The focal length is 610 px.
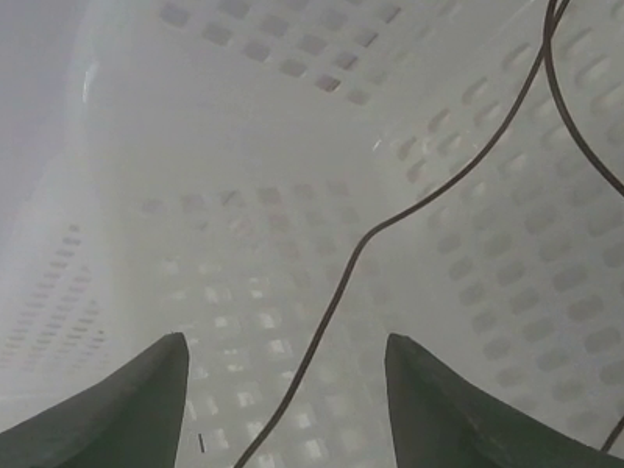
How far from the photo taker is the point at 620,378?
0.537 ft

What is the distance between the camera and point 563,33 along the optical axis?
174 millimetres

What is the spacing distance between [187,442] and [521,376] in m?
0.101

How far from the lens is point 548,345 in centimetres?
17.8

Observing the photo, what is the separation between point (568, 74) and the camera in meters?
0.173

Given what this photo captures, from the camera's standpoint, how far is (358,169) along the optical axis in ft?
0.722

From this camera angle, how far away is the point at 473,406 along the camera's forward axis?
9.4 cm

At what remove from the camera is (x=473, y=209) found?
196 mm

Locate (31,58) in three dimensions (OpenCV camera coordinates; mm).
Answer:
(-91, -57, 198)

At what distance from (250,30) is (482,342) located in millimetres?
122

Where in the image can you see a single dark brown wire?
[443, 184]

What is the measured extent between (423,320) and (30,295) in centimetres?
20.4

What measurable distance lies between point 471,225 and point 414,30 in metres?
0.065

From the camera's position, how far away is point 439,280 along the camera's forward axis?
20.5 centimetres

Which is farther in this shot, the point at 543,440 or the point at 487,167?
the point at 487,167

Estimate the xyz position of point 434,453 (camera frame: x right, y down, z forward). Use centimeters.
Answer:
(2.0, 3.5, 9.7)

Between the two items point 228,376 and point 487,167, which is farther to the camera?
point 487,167
